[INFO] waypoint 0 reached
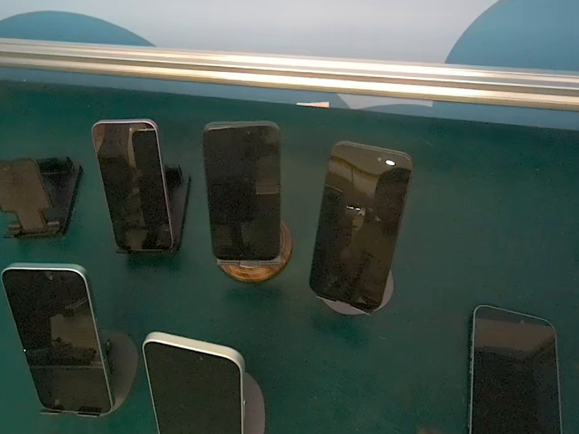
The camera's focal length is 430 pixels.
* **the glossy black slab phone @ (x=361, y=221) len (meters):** 0.153
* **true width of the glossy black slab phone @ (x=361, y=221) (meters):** 0.071
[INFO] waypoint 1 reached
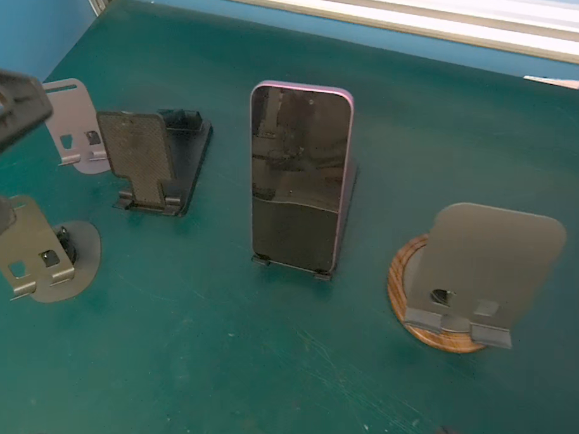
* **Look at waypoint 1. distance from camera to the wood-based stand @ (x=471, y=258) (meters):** 0.267
